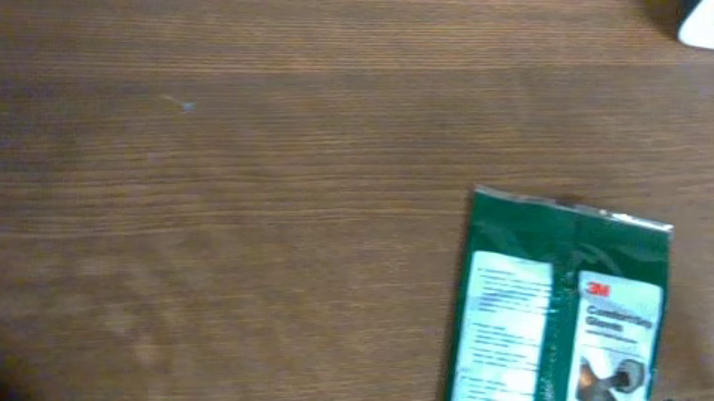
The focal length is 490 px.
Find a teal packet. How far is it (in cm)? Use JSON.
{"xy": [563, 292], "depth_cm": 31.5}
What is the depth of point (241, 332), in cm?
30.5
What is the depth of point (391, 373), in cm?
31.0
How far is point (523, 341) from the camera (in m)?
0.308
